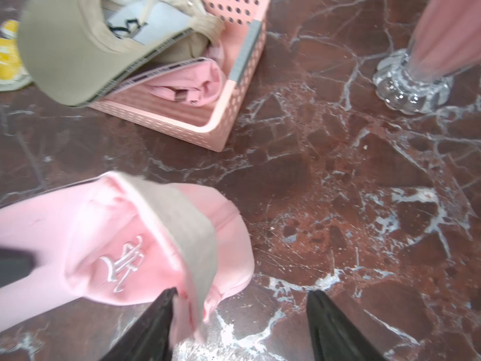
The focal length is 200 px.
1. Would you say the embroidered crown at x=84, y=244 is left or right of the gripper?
Left for the embroidered crown at x=84, y=244.
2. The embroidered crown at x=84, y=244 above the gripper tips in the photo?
Yes.
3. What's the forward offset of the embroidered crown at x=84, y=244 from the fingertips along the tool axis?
Still 4.5 cm.
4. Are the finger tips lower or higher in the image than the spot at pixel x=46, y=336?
In the image, the finger tips appear higher than the spot at pixel x=46, y=336.
